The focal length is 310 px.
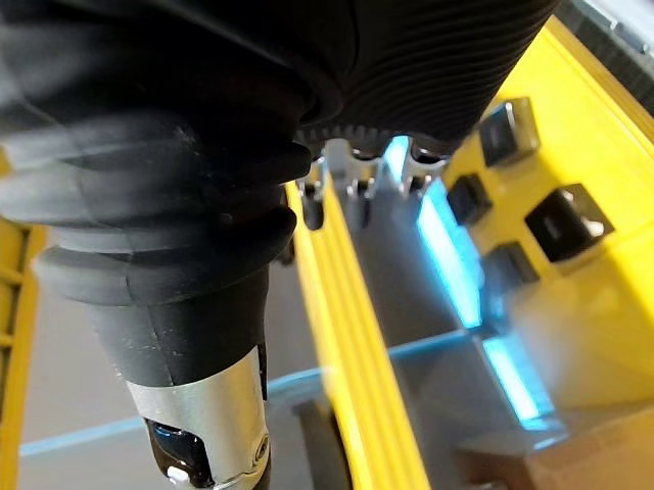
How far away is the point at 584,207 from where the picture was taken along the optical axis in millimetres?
500

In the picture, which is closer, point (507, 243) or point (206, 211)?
point (206, 211)

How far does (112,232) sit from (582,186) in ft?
2.13

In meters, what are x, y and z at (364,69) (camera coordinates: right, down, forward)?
(0.010, -0.044, 0.072)

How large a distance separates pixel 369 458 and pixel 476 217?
631 millimetres

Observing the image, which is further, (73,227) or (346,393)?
(346,393)

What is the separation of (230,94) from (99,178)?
0.082 feet

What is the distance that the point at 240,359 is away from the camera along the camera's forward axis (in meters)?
0.08

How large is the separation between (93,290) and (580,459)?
0.60m

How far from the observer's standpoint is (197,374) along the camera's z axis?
0.08 meters

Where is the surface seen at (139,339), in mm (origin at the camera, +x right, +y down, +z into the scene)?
(-40, 18, 68)

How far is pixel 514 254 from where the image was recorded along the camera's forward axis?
2.174 feet

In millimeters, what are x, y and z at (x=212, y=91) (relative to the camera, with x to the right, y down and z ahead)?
(-18, -27, 50)

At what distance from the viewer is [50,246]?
0.186ft

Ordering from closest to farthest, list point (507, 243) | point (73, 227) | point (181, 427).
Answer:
point (73, 227)
point (181, 427)
point (507, 243)

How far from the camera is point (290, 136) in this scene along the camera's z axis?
0.223 ft

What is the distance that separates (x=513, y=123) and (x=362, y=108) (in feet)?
2.12

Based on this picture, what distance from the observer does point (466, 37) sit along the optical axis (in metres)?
0.07

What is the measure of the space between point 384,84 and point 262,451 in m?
0.12

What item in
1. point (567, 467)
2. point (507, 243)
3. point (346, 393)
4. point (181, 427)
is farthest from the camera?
point (507, 243)

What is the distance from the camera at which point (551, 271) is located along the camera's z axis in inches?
23.11

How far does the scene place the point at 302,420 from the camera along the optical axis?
1.343 feet

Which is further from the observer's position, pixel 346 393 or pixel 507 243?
pixel 507 243
